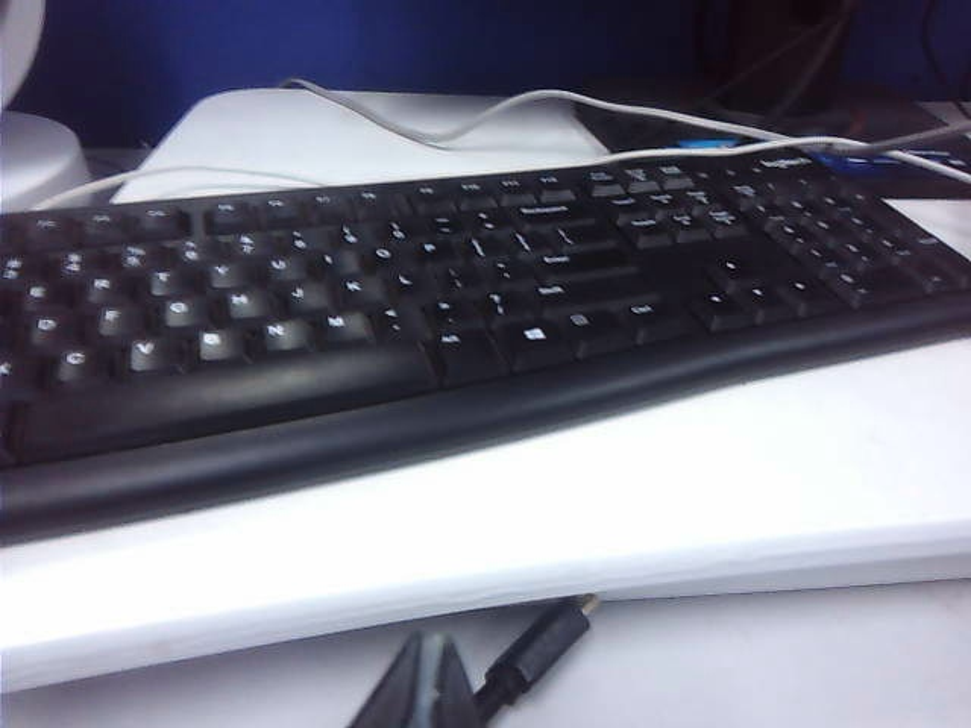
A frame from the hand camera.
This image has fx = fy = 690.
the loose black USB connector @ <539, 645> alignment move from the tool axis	Right: 0.020 metres, down: 0.080 metres.
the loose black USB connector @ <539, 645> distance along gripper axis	0.064 metres.
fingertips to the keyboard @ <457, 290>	0.163 metres.
